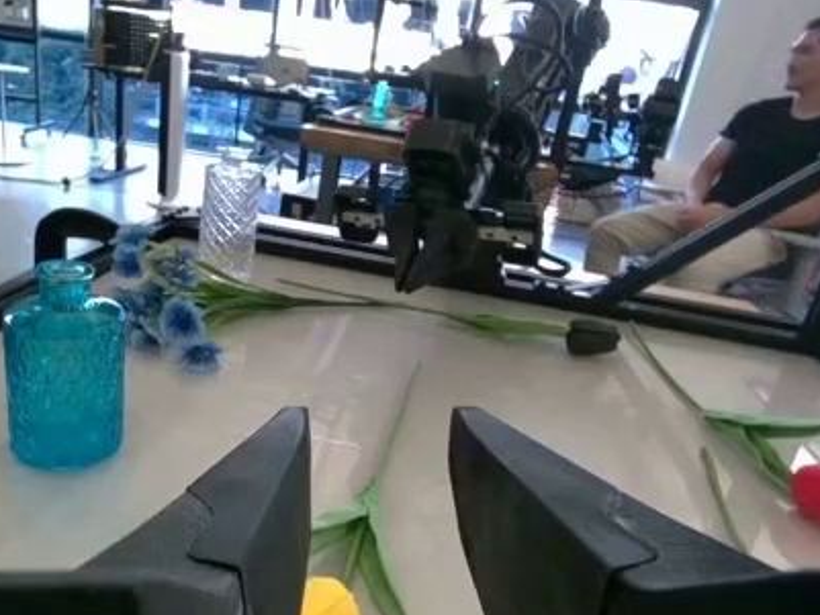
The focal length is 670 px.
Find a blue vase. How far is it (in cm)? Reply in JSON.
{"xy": [64, 325], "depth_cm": 34.3}
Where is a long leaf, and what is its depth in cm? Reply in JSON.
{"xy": [379, 577], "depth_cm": 31.3}
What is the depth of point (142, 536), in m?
0.065
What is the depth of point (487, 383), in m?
0.530
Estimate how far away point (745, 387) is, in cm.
58.5
